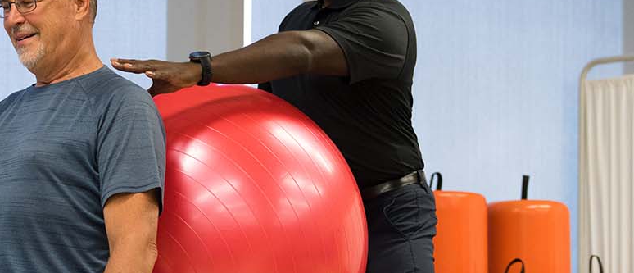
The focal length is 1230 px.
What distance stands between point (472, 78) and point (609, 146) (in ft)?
1.94

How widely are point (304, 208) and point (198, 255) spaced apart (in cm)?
22

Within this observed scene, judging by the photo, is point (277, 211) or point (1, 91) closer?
point (277, 211)

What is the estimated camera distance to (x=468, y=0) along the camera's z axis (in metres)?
4.85

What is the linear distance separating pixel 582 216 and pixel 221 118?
2.79 meters

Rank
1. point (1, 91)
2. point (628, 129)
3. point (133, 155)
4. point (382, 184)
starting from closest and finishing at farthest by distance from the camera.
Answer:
point (133, 155) < point (382, 184) < point (1, 91) < point (628, 129)

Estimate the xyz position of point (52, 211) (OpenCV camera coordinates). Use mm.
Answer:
(-439, 125, 2035)

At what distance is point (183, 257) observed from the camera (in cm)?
213

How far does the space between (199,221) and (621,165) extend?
9.36 feet

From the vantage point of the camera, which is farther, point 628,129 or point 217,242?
point 628,129

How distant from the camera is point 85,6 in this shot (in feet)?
7.15

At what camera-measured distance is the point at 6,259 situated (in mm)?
2045

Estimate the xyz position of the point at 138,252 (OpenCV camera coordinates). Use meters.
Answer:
(-0.29, 0.18, 1.96)

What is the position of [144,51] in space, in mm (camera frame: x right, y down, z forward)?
(-576, -284, 4089)

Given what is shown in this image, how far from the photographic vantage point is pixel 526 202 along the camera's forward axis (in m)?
3.91

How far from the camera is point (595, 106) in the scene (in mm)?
4765

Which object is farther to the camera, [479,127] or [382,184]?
[479,127]

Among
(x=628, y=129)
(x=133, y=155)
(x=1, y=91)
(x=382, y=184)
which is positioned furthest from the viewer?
(x=628, y=129)

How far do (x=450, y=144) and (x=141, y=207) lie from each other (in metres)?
2.88

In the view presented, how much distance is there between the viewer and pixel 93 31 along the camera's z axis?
410 centimetres

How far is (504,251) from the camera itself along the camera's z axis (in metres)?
3.88

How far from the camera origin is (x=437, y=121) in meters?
4.73

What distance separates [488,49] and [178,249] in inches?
116
